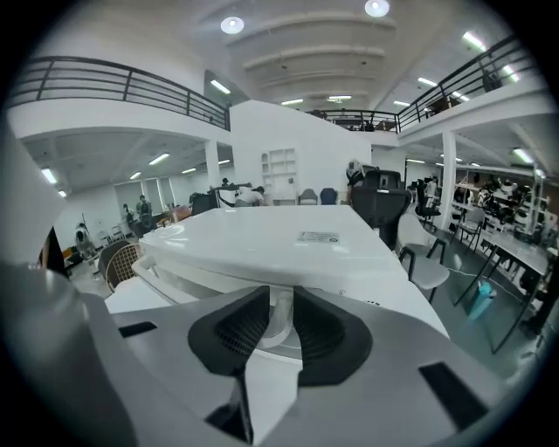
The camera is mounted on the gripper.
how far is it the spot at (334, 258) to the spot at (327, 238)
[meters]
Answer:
0.03 m
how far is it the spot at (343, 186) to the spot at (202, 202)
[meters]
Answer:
3.48 m
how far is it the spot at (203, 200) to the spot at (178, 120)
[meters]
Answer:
1.76 m
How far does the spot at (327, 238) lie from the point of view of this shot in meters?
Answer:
0.15 m
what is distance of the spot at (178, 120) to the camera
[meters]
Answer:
1.82 m
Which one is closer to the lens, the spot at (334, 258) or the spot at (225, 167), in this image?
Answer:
the spot at (334, 258)
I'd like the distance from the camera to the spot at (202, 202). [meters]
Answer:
2.53 m
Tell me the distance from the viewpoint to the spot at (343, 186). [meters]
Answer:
3.26 m
